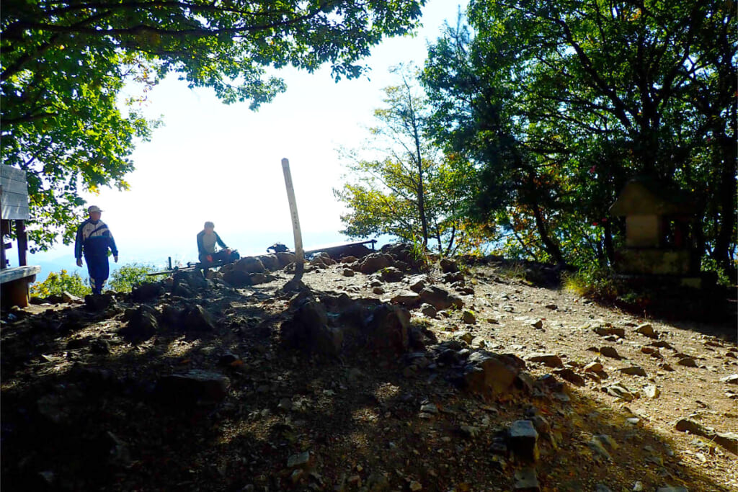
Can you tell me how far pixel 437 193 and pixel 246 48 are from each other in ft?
37.4

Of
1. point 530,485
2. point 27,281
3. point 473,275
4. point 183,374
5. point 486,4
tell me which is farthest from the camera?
point 486,4

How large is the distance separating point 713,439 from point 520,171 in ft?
28.8

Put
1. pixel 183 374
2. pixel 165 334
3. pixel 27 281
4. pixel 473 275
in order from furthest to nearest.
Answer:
pixel 473 275
pixel 27 281
pixel 165 334
pixel 183 374

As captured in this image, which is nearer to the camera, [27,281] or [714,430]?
[714,430]

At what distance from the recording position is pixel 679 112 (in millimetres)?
8297

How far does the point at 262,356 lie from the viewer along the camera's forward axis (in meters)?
3.38

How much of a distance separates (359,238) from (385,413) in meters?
16.8

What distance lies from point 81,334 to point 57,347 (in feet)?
0.99

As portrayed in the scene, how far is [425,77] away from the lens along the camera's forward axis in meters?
11.5

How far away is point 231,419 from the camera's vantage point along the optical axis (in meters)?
2.58

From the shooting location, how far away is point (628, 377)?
12.8 feet

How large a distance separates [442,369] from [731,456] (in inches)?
77.3

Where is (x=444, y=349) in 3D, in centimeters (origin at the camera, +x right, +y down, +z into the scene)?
(65, 90, 362)

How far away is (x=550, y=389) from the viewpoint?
3309 mm

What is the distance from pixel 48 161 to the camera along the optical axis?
12.6m

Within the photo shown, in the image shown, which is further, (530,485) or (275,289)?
(275,289)

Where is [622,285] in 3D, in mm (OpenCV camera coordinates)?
(4493, 703, 7418)

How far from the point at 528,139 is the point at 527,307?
626 cm

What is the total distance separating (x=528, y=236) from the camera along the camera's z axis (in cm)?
1638

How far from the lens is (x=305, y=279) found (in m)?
6.79

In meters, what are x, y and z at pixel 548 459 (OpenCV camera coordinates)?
(1.08, 1.28, 2.52)

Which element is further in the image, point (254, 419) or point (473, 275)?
point (473, 275)
